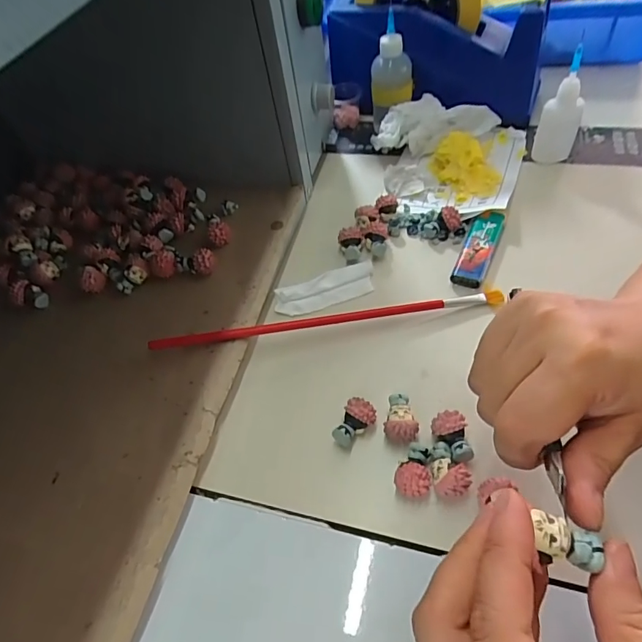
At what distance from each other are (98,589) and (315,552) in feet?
0.367

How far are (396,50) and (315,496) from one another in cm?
38.2

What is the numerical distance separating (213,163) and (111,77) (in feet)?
0.344

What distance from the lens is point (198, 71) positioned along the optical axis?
1.183 feet

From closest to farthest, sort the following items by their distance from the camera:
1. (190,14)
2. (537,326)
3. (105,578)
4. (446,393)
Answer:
(537,326) → (105,578) → (446,393) → (190,14)

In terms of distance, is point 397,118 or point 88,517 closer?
point 88,517

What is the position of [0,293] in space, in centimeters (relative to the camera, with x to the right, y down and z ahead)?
(-26.2, -2.2, 37.8)

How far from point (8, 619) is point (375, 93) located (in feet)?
1.518

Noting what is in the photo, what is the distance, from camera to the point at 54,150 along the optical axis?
45.8cm

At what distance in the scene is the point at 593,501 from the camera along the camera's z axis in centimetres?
15.3

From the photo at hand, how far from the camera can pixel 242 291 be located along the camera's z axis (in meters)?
0.349

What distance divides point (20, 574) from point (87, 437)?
0.079 metres

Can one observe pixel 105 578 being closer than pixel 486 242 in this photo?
Yes

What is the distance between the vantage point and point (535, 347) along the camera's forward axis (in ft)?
0.584

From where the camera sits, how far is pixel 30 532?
0.258 meters

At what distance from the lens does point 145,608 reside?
9.14 inches

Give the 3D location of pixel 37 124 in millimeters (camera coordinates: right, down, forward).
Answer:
(-269, -187, 439)

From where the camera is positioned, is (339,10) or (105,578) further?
(339,10)

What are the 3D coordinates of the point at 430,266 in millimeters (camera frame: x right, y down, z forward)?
(85, -42, 361)

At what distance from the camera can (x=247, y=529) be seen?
0.857 feet

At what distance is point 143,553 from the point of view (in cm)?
24.4

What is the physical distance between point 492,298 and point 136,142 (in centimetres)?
35.0

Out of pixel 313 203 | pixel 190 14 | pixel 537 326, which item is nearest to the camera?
pixel 537 326
